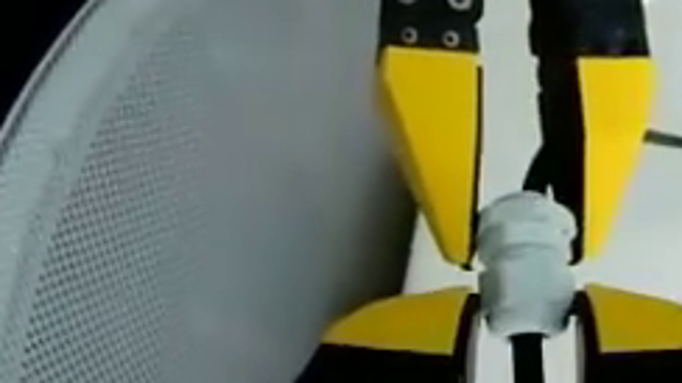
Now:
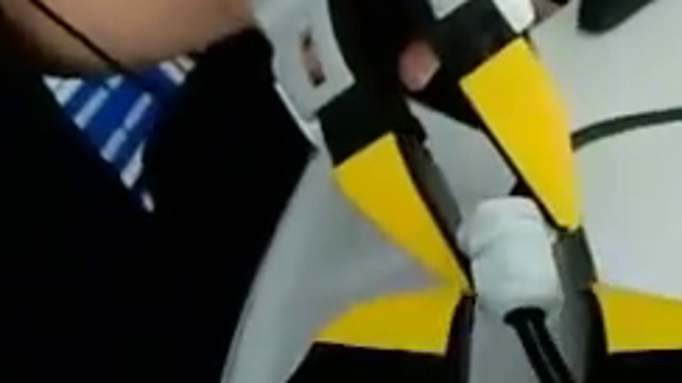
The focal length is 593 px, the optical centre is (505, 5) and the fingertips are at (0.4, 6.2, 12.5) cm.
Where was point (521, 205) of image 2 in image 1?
[566, 217]
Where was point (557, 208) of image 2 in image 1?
[593, 234]
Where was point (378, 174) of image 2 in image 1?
[434, 88]
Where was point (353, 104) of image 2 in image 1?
out of view
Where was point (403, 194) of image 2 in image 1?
[457, 136]
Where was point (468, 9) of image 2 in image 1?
out of view
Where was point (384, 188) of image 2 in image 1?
[433, 107]
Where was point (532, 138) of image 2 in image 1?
[612, 162]
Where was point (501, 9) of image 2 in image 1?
[644, 7]
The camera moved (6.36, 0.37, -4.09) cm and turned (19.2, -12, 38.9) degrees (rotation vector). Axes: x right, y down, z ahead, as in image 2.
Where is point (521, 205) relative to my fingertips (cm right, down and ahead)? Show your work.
In image 1: (566, 217)
Lens distortion: small
Corrected for the turn = (566, 217) rotated by (-19.2, 12, -38.9) degrees = (944, 328)
Parallax in x = 944 - 521 = 423 px
Pixels from centre = 944 - 505 = 439 px
Depth = (focal length * move right - pixels from centre * move ahead) / parallax = (593 * 6.36 - 439 * (-4.09)) / 423 = (3771.48 - (-1795.51)) / 423 = 5566.99 / 423 = 13.2 cm
Right of the camera ≈ 0.4 cm
Down from the camera ≈ 4.6 cm
From the fingertips = (right, down, depth) - fingertips = (0.4, 4.6, 13.2) - (0.4, 6.2, 12.5) = (0.0, -1.6, 0.7) cm
Between the fingers? maybe
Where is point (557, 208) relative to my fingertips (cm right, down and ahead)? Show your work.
In image 1: (593, 234)
Lens distortion: large, but it has little effect on this depth
Corrected for the turn = (593, 234) rotated by (-19.2, 12, -38.9) degrees = (991, 328)
Parallax in x = 991 - 557 = 434 px
Pixels from centre = 991 - 505 = 486 px
Depth = (focal length * move right - pixels from centre * move ahead) / parallax = (593 * 6.36 - 486 * (-4.09)) / 434 = (3771.48 - (-1987.74)) / 434 = 5759.22 / 434 = 13.3 cm
Right of the camera ≈ 1.2 cm
Down from the camera ≈ 4.8 cm
From the fingertips = (right, down, depth) - fingertips = (1.2, 4.8, 13.3) - (0.4, 6.2, 12.5) = (0.8, -1.4, 0.8) cm
Between the fingers? maybe
